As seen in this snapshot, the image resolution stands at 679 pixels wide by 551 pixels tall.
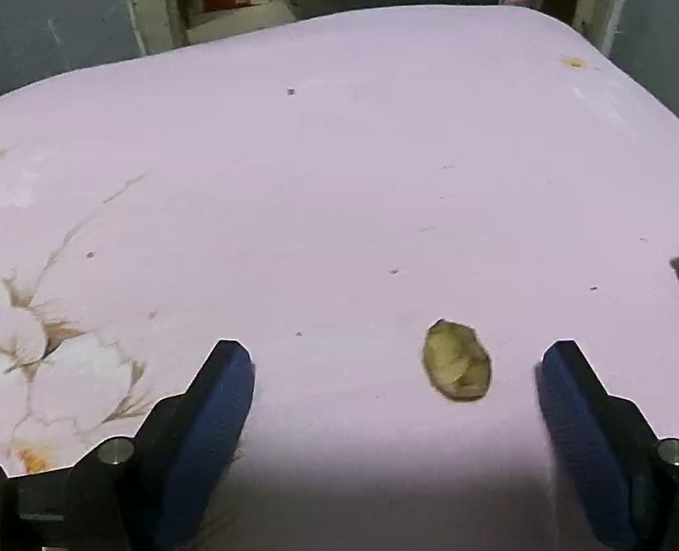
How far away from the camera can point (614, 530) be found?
0.217 feet

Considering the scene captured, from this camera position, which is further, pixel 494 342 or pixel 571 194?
pixel 571 194

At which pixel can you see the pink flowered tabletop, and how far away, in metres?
(306, 175), 0.172 metres

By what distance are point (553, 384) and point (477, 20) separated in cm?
21.0

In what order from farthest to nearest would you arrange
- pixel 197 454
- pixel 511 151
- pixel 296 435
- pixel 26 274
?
1. pixel 511 151
2. pixel 26 274
3. pixel 296 435
4. pixel 197 454

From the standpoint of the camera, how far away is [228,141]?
18.5 centimetres

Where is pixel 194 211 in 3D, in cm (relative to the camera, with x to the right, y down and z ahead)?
(-4.9, -2.1, 16.5)

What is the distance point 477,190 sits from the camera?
0.162 meters

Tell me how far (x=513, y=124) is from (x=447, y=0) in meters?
1.016

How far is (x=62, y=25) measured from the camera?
481mm

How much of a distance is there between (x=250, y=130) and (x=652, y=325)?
156 mm

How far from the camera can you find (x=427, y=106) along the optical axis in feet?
0.624

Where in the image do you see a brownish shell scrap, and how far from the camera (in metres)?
[457,360], 0.124 metres

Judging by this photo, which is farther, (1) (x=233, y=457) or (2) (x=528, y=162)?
(2) (x=528, y=162)

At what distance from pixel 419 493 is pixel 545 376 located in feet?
0.137

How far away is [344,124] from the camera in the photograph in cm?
18.7

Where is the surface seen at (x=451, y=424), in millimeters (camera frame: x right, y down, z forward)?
(25, 35, 112)

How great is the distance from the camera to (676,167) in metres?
0.163

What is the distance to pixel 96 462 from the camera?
0.249 ft
